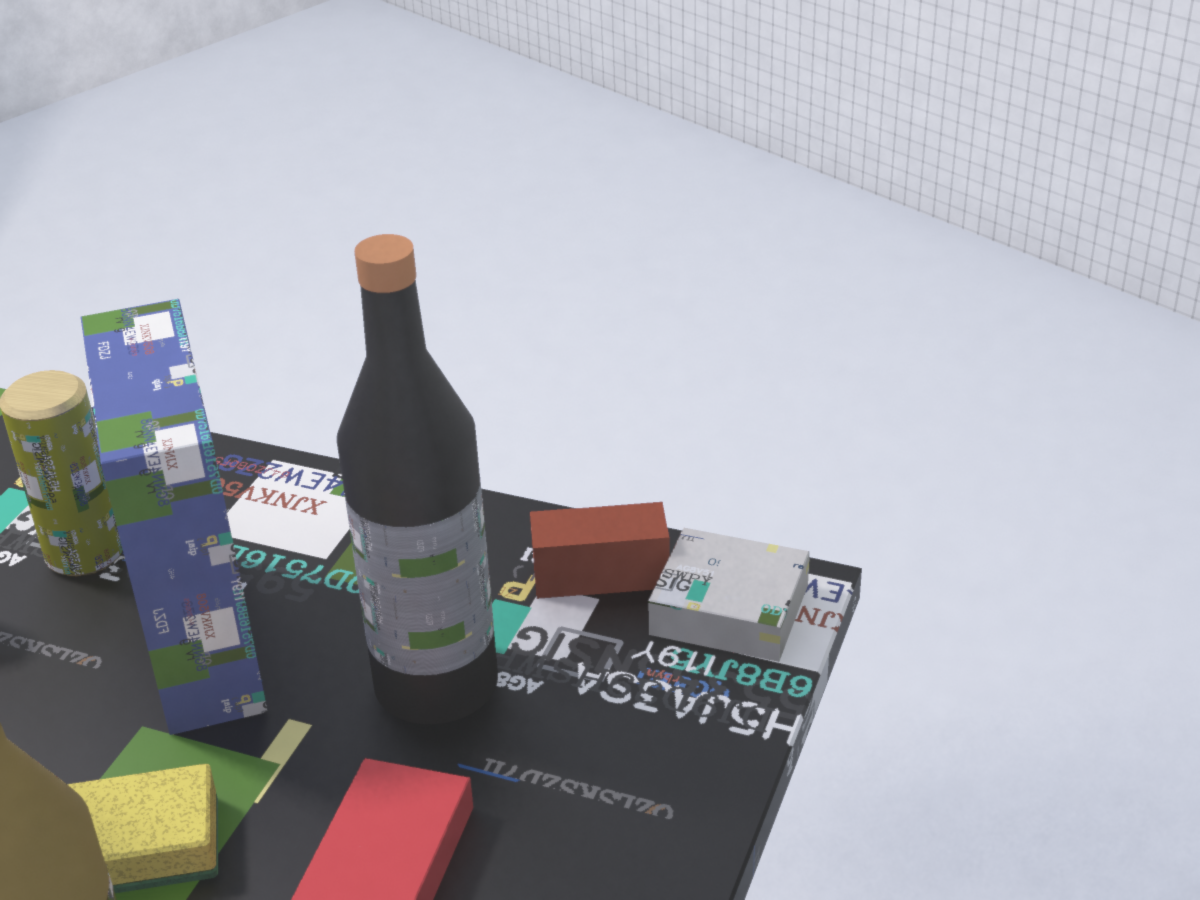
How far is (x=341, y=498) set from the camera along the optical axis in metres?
1.21

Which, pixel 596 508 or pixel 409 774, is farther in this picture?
pixel 596 508

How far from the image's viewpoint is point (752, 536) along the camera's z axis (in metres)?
2.60

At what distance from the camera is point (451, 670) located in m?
1.00

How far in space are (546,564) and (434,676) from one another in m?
0.13

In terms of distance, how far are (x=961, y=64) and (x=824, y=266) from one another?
439 mm

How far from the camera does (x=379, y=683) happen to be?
1028 mm

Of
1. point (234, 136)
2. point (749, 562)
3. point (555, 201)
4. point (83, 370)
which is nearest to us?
point (749, 562)

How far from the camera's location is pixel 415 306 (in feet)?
2.93

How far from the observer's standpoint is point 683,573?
3.557 feet

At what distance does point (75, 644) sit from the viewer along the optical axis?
109.3cm

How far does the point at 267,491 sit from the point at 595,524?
0.26m

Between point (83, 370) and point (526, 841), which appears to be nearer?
point (526, 841)

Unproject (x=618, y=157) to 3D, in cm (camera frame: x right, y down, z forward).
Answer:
(3.9, -61.0, 361.3)

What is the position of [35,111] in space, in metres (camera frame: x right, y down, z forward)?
(-1.266, -0.759, 3.886)

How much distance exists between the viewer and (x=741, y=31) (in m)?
3.51

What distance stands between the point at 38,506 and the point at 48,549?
0.04 m
